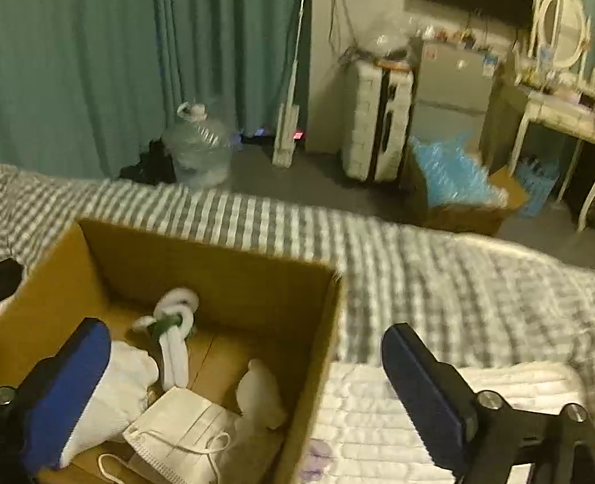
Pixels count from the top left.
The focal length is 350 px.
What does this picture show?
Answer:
It shows a gripper over a bed, with an open cardboard box of small white items in front of it and a cluttered bedroom behind.
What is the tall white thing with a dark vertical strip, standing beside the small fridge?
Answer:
It looks like a white suitcase standing upright.
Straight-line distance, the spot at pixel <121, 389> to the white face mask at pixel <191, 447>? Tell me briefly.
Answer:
~66 mm
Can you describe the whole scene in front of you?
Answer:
I'm above a bed with a black-and-white checked cover and a white quilted sheet, where an open cardboard box holds a face mask, a white cable bundle and some white cloth-like items. Beyond the bed are green curtains, a large clear water jug, a suitcase, a small fridge and a white dressing table with a mirror. Another cardboard box with blue plastic in it sits on the floor.
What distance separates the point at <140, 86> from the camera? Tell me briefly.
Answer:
1684 mm.
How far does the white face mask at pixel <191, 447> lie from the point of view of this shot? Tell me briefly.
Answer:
Its depth is about 204 mm.
